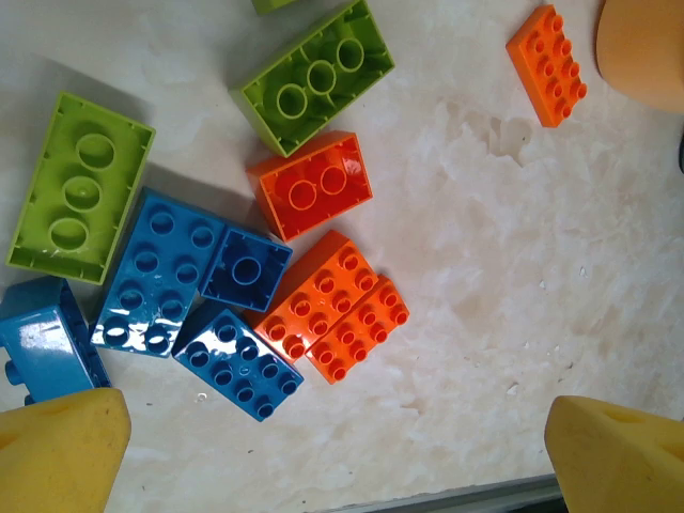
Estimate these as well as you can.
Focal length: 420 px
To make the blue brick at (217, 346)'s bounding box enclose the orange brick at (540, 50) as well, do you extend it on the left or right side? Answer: right
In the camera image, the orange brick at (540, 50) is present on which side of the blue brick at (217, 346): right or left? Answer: right
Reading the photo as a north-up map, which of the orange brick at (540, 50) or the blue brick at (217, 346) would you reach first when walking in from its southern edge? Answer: the blue brick
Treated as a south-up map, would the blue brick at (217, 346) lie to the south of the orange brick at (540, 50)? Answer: no
